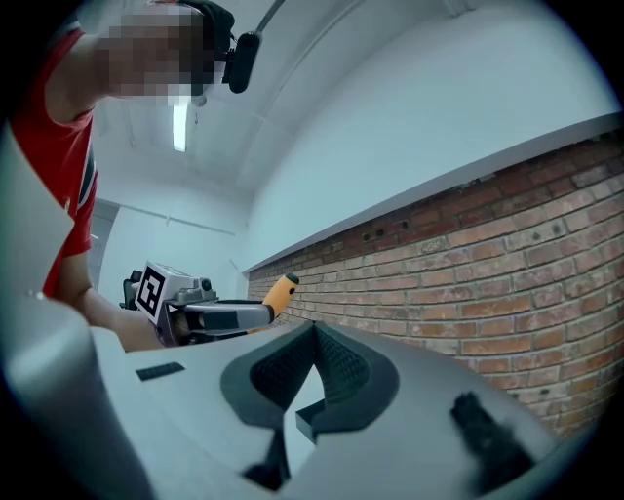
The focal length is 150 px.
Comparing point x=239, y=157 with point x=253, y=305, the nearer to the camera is point x=253, y=305.
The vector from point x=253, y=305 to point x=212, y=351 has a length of 0.114 m.
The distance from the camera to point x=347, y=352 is 0.066 m.
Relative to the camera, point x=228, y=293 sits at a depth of 2.325 m.
